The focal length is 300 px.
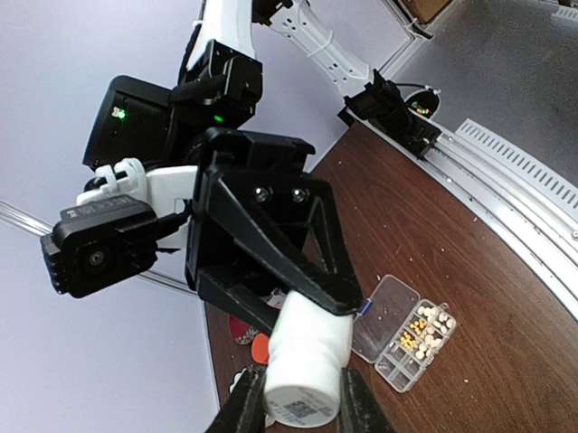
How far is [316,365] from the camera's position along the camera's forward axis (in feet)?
0.280

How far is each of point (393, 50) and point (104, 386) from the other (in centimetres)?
107.5

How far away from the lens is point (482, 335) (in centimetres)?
31.6

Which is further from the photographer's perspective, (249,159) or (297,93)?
(297,93)

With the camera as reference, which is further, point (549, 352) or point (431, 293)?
point (431, 293)

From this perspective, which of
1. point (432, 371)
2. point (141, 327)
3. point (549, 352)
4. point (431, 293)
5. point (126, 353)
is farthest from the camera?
point (141, 327)

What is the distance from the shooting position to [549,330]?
252 millimetres

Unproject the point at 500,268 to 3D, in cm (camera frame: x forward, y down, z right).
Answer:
(33.4, 6.7, 28.2)

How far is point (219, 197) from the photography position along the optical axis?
0.134 metres

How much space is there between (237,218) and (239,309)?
4.6 cm

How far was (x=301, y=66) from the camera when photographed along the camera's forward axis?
66.7 centimetres

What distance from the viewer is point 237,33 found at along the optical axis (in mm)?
270

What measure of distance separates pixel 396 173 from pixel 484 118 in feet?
0.644

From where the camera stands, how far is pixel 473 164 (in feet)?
1.390

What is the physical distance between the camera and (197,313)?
90.7 centimetres

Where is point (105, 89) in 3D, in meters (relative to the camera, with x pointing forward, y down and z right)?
(0.566, -0.288, -0.416)

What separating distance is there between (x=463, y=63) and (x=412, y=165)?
0.266 metres

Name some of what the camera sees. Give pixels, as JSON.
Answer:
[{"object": "clear organizer box", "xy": [392, 372]}]
